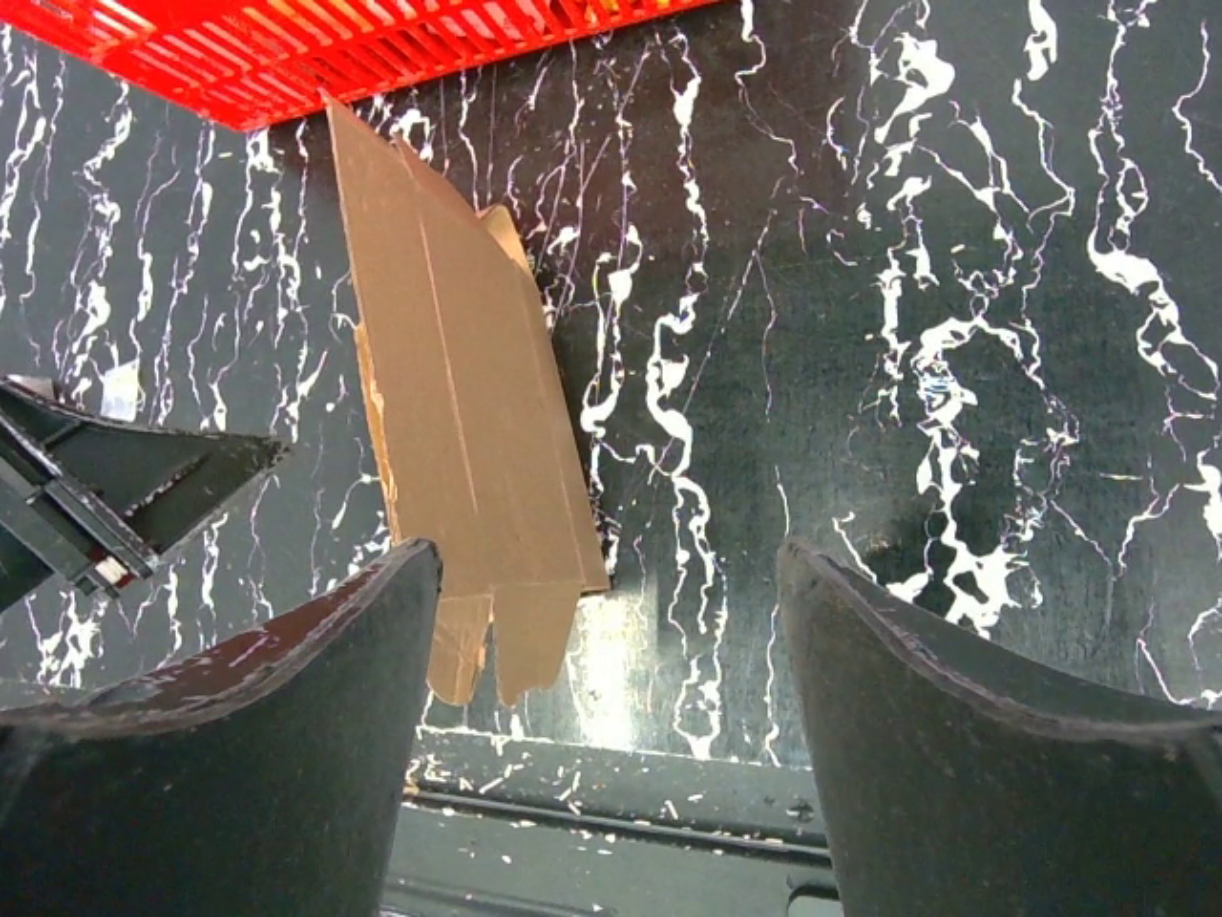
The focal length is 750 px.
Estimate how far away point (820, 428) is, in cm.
37.5
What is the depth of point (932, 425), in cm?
35.6
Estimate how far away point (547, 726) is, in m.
0.408
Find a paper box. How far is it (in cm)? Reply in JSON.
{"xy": [464, 400], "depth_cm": 29.6}
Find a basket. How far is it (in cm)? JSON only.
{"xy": [249, 65], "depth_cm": 45.1}
